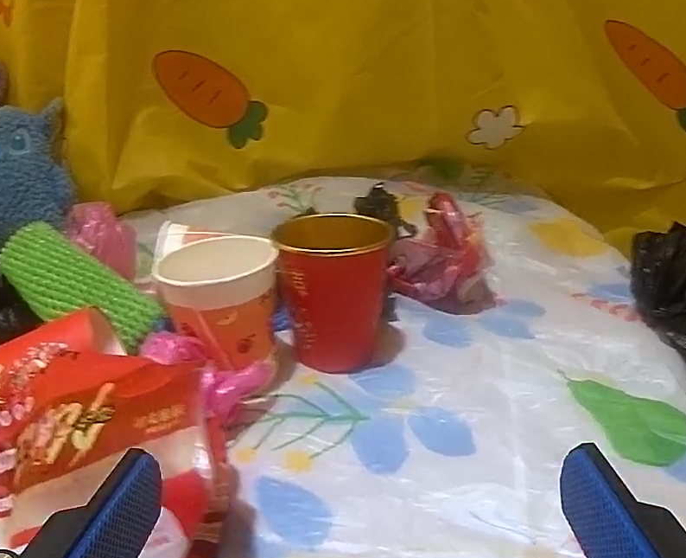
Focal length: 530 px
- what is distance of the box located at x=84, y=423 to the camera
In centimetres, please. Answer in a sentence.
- Looking through the camera, the box located at x=84, y=423 is about 17.8 cm away.
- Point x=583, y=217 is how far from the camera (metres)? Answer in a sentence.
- The distance between the lens and point x=583, y=217 is 0.655 m.
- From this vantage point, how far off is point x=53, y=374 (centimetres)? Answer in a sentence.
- The range from the camera to point x=53, y=374 is 21.2 cm.
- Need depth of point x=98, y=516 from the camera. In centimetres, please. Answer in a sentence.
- The camera sees point x=98, y=516 at a depth of 8.2 cm.
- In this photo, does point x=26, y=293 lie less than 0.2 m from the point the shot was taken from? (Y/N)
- N
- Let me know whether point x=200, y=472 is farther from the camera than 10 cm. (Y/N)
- Y
